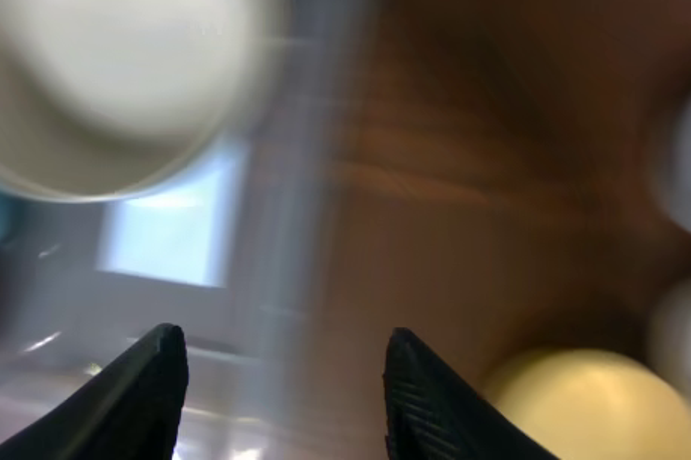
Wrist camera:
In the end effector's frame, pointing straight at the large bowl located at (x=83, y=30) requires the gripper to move up.
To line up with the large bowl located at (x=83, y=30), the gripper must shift left.
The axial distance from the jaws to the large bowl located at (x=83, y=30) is 23.1 centimeters.
